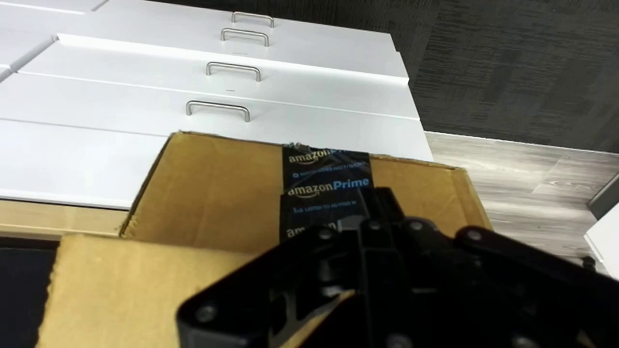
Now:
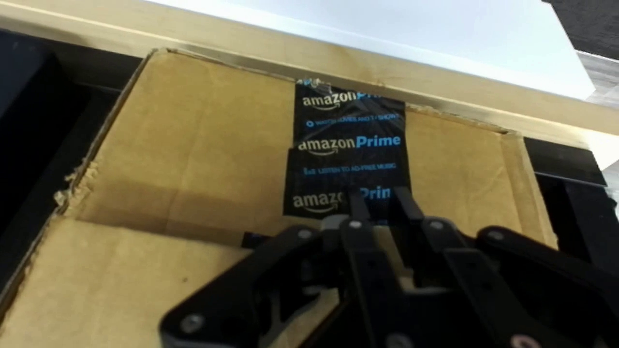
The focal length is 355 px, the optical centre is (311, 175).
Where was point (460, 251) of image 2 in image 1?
on the gripper
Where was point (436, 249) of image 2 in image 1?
on the gripper
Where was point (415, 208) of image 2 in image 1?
on the gripper
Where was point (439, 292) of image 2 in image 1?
on the gripper
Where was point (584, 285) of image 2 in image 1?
on the gripper
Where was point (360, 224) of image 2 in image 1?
on the gripper
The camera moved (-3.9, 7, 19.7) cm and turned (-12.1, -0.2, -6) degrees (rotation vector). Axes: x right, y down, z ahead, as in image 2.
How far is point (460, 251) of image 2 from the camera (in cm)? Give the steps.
In image 1: it moves with the camera, so can't triangulate
Depth by eye ~ 10.4 cm
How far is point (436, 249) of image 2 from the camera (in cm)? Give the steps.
In image 1: it moves with the camera, so can't triangulate
Depth by eye ~ 11.3 cm
